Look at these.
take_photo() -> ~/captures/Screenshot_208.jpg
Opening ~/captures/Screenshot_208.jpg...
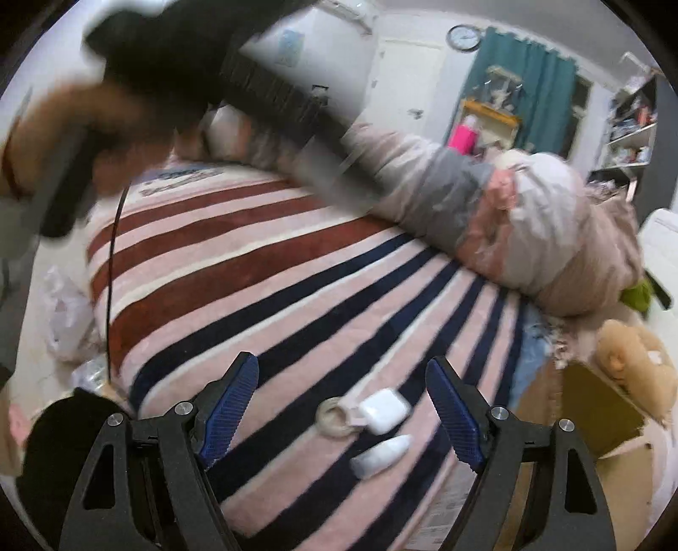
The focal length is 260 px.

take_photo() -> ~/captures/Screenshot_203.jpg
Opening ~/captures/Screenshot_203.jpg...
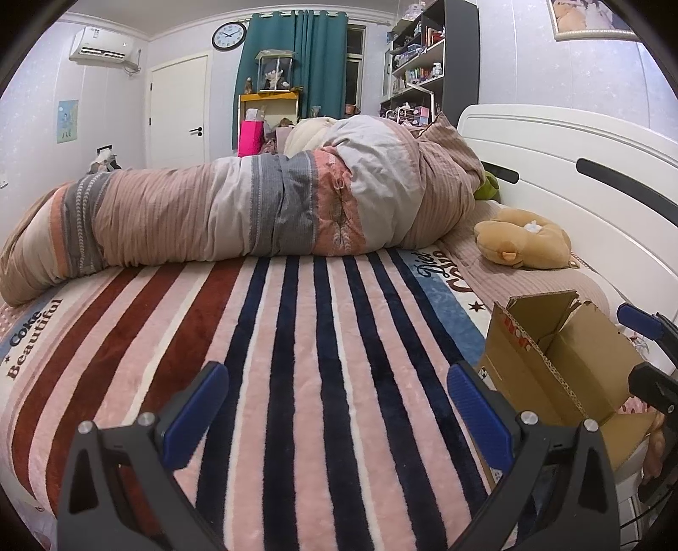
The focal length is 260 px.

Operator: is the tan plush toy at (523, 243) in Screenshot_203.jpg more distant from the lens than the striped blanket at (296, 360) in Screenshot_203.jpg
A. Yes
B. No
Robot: A.
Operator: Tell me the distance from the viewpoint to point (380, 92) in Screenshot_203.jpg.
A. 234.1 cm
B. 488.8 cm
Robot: A.
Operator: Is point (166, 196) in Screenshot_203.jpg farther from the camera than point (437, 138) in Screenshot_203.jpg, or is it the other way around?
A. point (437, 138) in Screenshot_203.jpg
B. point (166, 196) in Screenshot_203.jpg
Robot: A.
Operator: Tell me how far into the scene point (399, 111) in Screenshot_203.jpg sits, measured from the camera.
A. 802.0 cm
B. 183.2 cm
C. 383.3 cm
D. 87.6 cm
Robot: B.
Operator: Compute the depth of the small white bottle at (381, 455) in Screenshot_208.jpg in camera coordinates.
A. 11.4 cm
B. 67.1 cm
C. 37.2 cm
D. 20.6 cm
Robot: D.
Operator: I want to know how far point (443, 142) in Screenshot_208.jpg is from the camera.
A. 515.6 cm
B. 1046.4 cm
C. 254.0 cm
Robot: C.
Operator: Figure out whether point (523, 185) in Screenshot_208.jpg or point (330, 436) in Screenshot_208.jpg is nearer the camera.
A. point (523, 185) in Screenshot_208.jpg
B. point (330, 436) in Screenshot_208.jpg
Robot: B.
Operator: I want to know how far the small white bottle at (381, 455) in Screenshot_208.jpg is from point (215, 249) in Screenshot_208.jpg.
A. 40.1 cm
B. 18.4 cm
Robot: A.
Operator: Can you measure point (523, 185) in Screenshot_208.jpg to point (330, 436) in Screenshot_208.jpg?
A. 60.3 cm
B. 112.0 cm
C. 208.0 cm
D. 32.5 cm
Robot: A.
